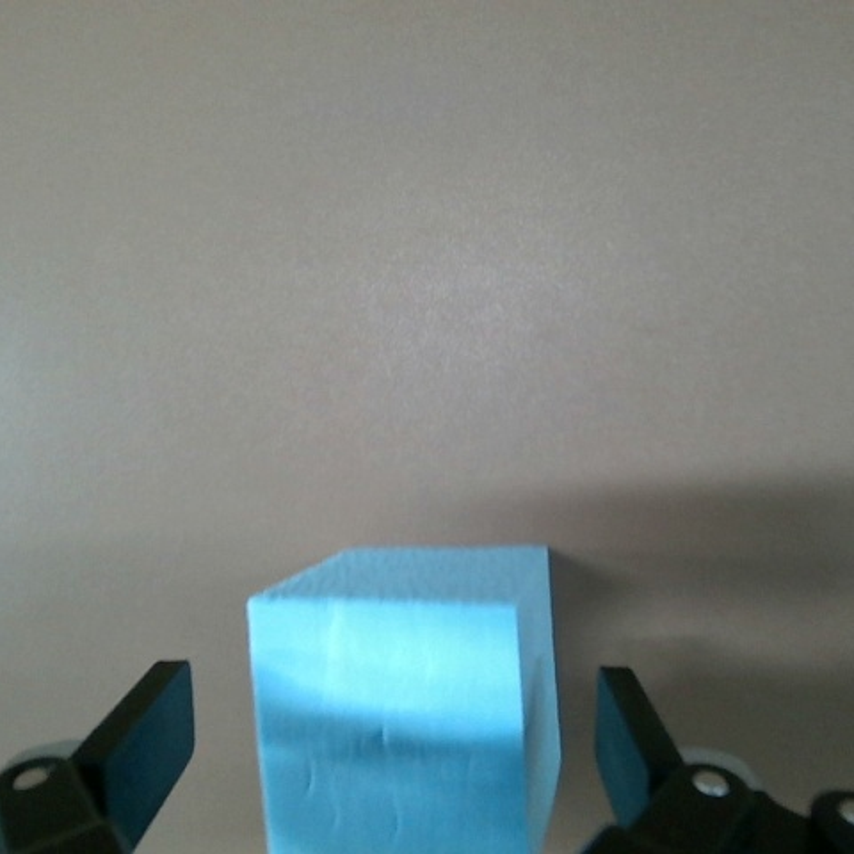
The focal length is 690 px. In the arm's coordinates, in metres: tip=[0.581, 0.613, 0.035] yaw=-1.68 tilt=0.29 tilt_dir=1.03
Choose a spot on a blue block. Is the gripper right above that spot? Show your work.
Blue block: at (408, 721)
Going straight down, the gripper lands at: (400, 680)
Offset right in the picture ≈ 0.012 m
Offset up in the picture ≈ 0.005 m (measured parallel to the ground, though from here the point appears below the landing spot)
Picture right, in the arm's axes = (cos(yaw), sin(yaw)) = (cos(-1.68), sin(-1.68)) = (-0.109, -0.994)
Picture up, in the arm's axes = (-sin(yaw), cos(yaw)) = (0.994, -0.109)
Move = offset right × picture right + offset up × picture up = 0.012 × (-0.109, -0.994) + 0.005 × (0.994, -0.109) = (0.004, -0.012) m
New position = tip + move = (0.581, 0.613) + (0.004, -0.012) = (0.585, 0.601) m
Distance to move = √(0.004² + (-0.012)²) = 0.013 m
Lined up (within 0.02 m)? 0.013 < 0.02, so yes
